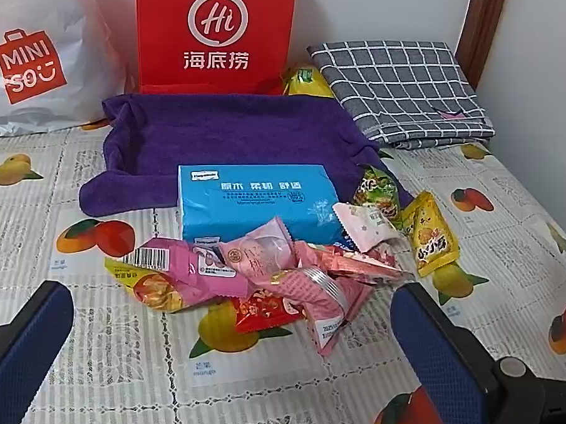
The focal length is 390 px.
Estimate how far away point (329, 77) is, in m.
0.609
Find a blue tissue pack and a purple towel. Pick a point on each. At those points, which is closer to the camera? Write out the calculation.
Blue tissue pack: at (222, 200), depth ~ 34.9 cm
Purple towel: at (159, 132), depth ~ 53.7 cm
Comparison: 34.9 < 53.7
Answer: blue tissue pack
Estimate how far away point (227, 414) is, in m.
0.243
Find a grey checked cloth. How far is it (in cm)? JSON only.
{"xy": [406, 92], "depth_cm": 63.4}
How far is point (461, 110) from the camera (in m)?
0.636
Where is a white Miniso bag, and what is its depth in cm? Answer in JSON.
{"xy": [24, 36], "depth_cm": 42.6}
